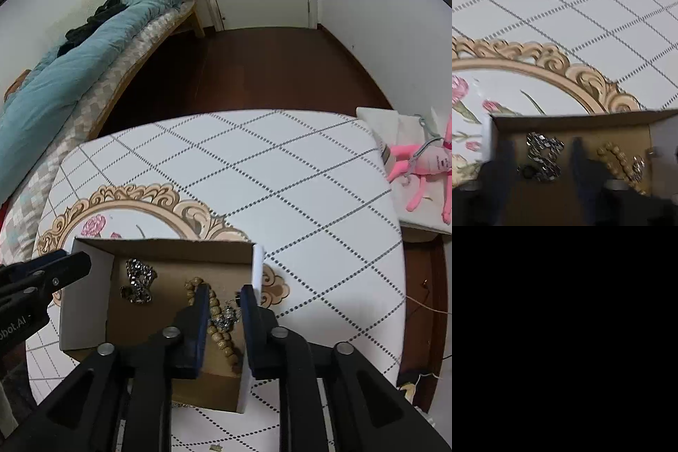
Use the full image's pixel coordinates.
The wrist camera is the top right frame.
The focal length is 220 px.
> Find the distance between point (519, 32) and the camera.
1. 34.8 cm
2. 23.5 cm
2. 23.5 cm
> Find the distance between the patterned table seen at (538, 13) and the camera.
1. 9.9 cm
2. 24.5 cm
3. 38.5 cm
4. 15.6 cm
2. 24.5 cm
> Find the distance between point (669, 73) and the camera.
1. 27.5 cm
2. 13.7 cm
1. 27.5 cm
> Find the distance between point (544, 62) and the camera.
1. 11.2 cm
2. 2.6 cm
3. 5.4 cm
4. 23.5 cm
4. 23.5 cm
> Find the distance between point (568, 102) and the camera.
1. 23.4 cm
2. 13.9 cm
1. 23.4 cm
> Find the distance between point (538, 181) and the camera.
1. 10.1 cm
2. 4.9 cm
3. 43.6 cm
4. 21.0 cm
4. 21.0 cm
